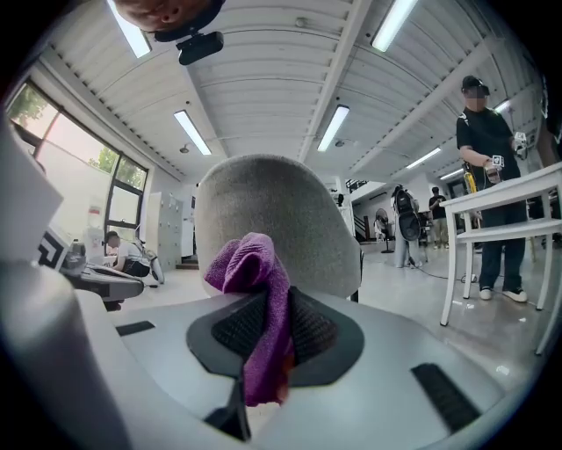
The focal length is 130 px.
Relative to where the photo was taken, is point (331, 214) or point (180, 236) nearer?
point (331, 214)

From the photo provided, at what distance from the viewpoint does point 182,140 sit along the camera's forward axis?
2335 mm

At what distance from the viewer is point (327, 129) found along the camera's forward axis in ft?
6.790

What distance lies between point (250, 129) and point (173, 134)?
5.641ft

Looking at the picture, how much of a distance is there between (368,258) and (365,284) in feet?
6.571

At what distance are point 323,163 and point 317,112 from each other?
2119 mm

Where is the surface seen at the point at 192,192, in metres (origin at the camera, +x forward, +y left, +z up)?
(4.488, 3.369, 1.138)

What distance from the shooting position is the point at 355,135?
2591 mm

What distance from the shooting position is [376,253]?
368.3 centimetres

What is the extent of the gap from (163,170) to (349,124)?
4955mm

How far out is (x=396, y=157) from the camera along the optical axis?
3.147 meters

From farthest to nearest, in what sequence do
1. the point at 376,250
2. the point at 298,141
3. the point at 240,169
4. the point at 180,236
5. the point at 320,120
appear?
1. the point at 376,250
2. the point at 180,236
3. the point at 298,141
4. the point at 320,120
5. the point at 240,169

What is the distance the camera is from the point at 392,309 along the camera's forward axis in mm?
840

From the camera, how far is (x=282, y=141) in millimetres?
2870

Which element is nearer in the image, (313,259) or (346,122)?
(313,259)

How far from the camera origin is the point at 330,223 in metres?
0.222

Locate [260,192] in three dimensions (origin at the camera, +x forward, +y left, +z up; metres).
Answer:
(0.202, 0.032, 0.047)
